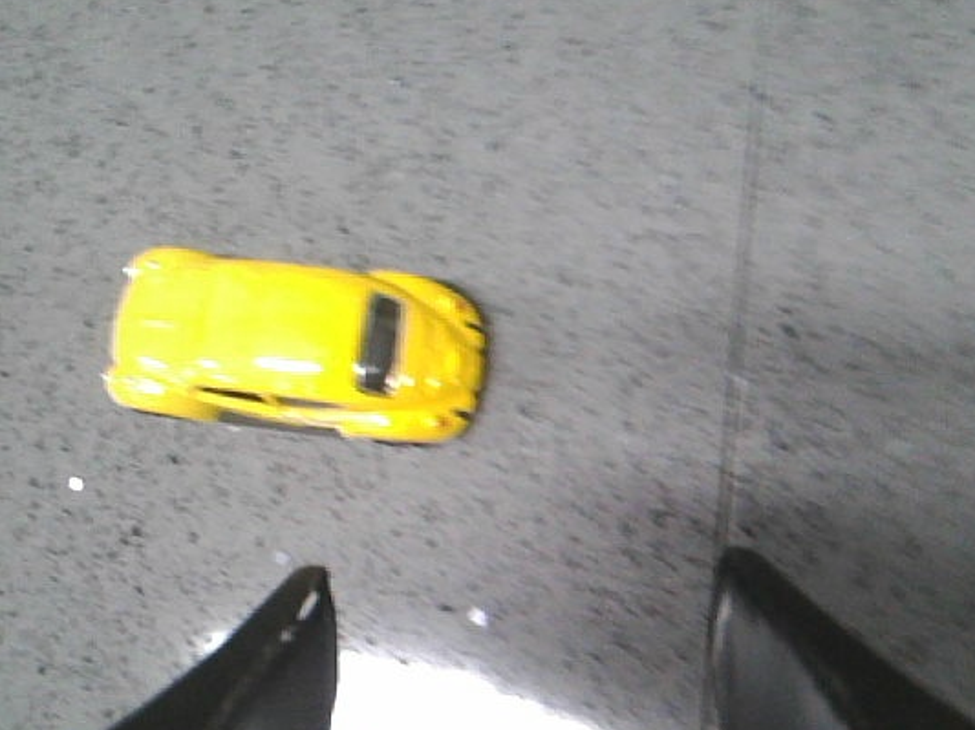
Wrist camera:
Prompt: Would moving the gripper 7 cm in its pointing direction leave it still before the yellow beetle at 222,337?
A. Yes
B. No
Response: A.

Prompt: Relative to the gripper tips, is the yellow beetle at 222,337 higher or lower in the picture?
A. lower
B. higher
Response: B.

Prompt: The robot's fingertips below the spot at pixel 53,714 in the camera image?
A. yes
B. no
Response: B.

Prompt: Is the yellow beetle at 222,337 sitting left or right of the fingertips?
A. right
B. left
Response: B.

